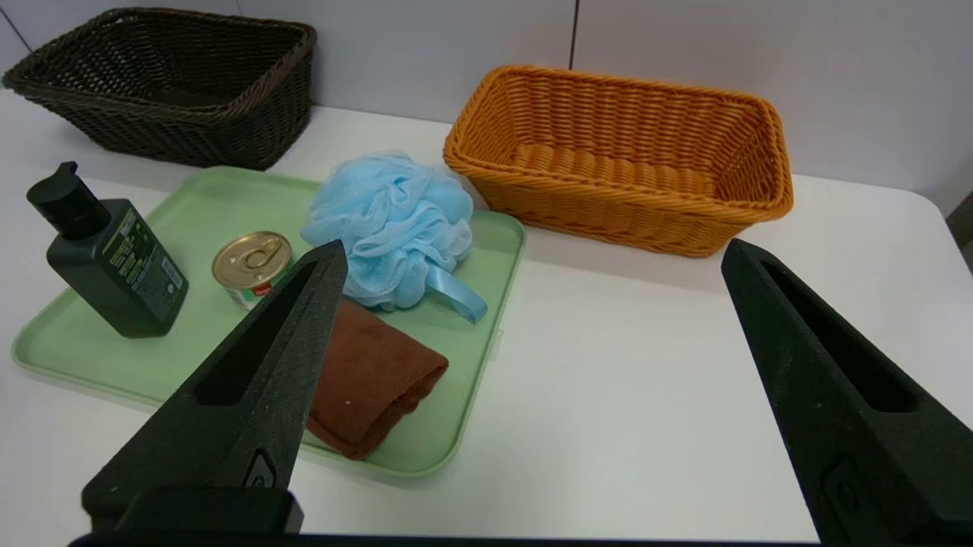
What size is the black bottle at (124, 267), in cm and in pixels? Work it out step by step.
Physical size ≈ 13.4 cm
Edges: (39, 182), (174, 318)
Size in pixels = √((174 - 39)² + (318 - 182)²) = 192 px
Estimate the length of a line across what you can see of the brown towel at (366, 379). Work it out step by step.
Physical size ≈ 8.6 cm
Edges: (327, 443), (397, 330)
Size in pixels = √((397 - 327)² + (443 - 330)²) = 133 px
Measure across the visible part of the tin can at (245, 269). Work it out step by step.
Physical size ≈ 6.5 cm
Edges: (226, 289), (281, 234)
Size in pixels = √((281 - 226)² + (289 - 234)²) = 78 px
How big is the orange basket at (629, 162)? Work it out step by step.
Physical size ≈ 28.9 cm
Edges: (447, 139), (790, 184)
Size in pixels = √((790 - 447)² + (184 - 139)²) = 346 px
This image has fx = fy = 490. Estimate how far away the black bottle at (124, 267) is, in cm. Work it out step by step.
Depth = focal length · physical size / size in pixels = 490 · 13.4 / 192 = 34.2 cm
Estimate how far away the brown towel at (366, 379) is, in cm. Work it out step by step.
Depth = focal length · physical size / size in pixels = 490 · 8.6 / 133 = 31.7 cm
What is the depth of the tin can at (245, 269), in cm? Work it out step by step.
Depth = focal length · physical size / size in pixels = 490 · 6.5 / 78 = 40.8 cm
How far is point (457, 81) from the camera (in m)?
0.57
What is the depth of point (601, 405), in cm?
36.3
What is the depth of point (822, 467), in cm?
7.9
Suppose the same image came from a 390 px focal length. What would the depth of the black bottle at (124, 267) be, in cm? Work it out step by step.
Depth = focal length · physical size / size in pixels = 390 · 13.4 / 192 = 27.2 cm
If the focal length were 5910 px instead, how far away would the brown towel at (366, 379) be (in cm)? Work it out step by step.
Depth = focal length · physical size / size in pixels = 5910 · 8.6 / 133 = 382.2 cm
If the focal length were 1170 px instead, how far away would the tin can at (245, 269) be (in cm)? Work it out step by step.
Depth = focal length · physical size / size in pixels = 1170 · 6.5 / 78 = 97.5 cm
